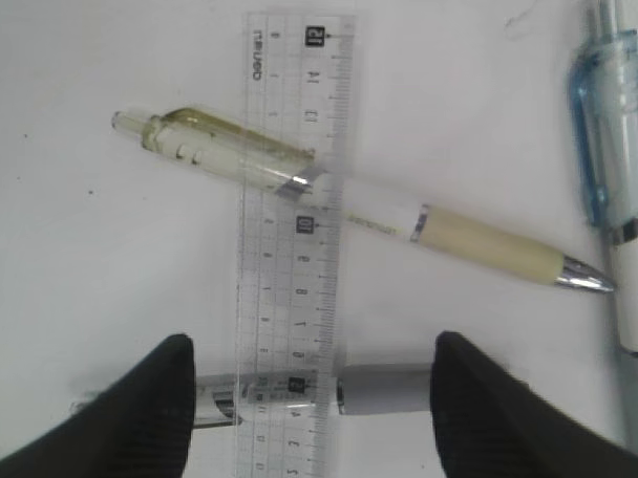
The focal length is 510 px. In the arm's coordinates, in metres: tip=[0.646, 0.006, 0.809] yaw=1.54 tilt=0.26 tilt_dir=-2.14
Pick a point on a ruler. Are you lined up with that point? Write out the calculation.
Ruler: pixel (298, 55)
Spot straight below the gripper: (340, 305)
Error right in the image ≈ -0.014 m
Error up in the image ≈ 0.075 m
Image right, in the arm's axes = (cos(yaw), sin(yaw)) = (cos(1.54), sin(1.54)) = (0.031, 1.000)
Image up, in the arm's axes = (-sin(yaw), cos(yaw)) = (-1.000, 0.031)
Move = error right × image right + error up × image up = -0.014 × (0.031, 1.000) + 0.075 × (-1.000, 0.031) = (-0.075, -0.012) m
Target = tip + move = (0.646, 0.006) + (-0.075, -0.012) = (0.571, -0.006) m
Distance to move = √((-0.075)² + (-0.012)²) = 0.076 m
Lined up (within 0.02 m)? 0.076 ≥ 0.02, so no
